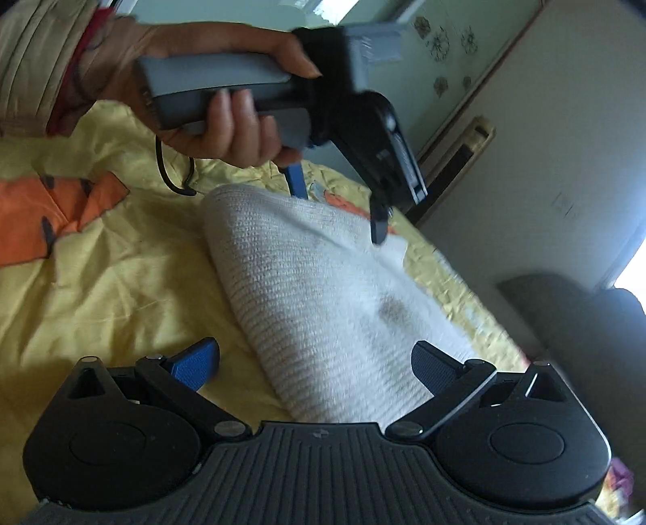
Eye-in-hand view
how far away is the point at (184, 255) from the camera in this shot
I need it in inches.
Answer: Approximately 6.9 inches.
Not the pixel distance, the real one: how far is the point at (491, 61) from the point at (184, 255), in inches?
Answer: Approximately 69.0 inches.
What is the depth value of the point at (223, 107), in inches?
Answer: Approximately 5.5 inches.
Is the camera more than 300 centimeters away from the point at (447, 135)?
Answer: No.
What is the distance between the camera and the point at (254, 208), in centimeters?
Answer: Approximately 20.1 centimeters.
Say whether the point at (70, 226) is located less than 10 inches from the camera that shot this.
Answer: Yes.
